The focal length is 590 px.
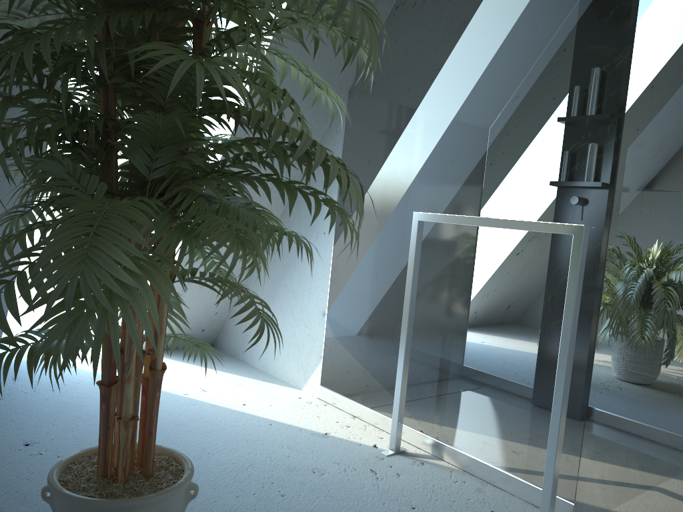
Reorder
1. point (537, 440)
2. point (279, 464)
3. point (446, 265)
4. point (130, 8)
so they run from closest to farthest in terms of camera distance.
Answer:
point (130, 8), point (537, 440), point (279, 464), point (446, 265)

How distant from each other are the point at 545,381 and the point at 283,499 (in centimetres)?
85

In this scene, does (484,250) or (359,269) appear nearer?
(484,250)

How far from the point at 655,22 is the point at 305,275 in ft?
6.18

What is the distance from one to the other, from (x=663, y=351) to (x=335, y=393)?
1395 mm

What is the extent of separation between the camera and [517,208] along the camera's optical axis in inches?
74.2

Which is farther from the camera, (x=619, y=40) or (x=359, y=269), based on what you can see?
(x=359, y=269)

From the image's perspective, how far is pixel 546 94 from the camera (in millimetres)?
1817

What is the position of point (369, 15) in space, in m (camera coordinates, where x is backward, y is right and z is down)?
(-0.91, 0.04, -0.37)

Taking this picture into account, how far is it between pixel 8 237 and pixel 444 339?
1.42 m

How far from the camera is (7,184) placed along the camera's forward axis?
7.02 feet

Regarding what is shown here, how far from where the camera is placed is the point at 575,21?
175 cm

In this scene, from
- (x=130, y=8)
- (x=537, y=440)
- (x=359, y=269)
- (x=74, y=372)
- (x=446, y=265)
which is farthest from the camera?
(x=74, y=372)

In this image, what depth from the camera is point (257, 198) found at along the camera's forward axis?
276cm

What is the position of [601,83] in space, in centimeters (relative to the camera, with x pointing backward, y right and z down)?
(-168, 74, -49)

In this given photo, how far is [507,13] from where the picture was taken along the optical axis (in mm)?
1933

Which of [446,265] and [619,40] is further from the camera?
[446,265]

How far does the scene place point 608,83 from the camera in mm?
1669

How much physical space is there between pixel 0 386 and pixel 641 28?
9.03 ft

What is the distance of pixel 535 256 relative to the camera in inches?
72.1

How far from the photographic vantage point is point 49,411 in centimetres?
219

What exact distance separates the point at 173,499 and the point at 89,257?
0.65m

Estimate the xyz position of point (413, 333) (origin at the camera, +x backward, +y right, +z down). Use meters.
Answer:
(-2.22, 0.27, 0.29)
